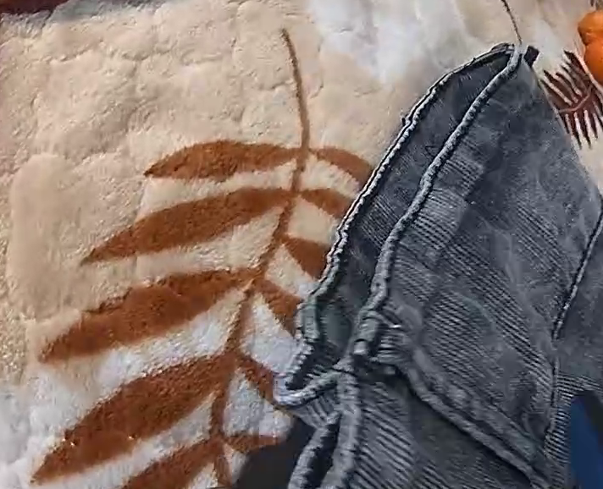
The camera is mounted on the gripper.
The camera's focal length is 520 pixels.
How far away does the spot at pixel x=85, y=420 sit from the point where this was shot? Answer in a sentence. -> That's 0.104 m.
the spot at pixel x=354, y=230 or the spot at pixel x=52, y=249 nearer to camera
Answer in a sentence. -> That's the spot at pixel x=52, y=249.
Estimate how far the spot at pixel x=85, y=420 lies from the spot at pixel x=424, y=341 in the physical scene. Answer in a sentence. -> That's roughly 0.081 m.
What's the depth to the spot at pixel x=30, y=82? Answer in a sentence. -> The depth is 0.112 m.
From where this photo was taken, how far away is the spot at pixel x=163, y=189? Tell me briefly. -> Somewhere near 0.123 m.
